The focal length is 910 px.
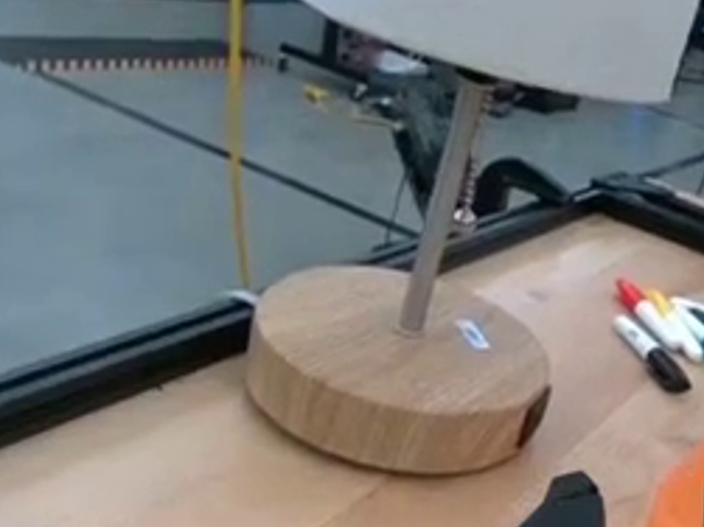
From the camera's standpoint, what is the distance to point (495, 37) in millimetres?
311

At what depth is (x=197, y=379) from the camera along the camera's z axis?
0.445m

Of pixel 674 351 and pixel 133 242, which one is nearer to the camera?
pixel 674 351

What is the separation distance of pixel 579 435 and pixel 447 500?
9.6 centimetres

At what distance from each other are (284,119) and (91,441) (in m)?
3.701

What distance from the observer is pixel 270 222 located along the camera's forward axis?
294.1cm

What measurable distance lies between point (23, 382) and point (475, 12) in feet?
0.767

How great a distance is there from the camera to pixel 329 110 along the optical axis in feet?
14.227

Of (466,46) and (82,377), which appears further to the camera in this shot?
(82,377)

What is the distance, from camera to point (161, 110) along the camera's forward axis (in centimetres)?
365.4

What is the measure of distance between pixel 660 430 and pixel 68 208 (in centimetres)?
241.5

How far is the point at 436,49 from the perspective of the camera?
0.317m

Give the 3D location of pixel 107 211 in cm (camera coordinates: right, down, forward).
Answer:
(-63.9, -13.2, 270.6)

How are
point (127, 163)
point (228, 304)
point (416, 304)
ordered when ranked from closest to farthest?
point (416, 304) < point (228, 304) < point (127, 163)

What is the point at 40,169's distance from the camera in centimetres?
291.4

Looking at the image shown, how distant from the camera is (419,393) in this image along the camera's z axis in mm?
388

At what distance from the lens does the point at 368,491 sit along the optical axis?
1.241 feet

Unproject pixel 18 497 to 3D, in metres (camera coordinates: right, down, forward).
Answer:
(-0.117, 0.085, 0.354)

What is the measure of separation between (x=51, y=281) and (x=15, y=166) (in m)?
0.755

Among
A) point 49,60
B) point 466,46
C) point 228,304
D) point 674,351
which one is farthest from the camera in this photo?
point 49,60

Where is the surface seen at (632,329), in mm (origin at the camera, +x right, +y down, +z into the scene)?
(177, 41, 556)

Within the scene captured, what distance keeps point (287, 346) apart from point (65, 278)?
1.983 m

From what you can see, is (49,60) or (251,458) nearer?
(251,458)
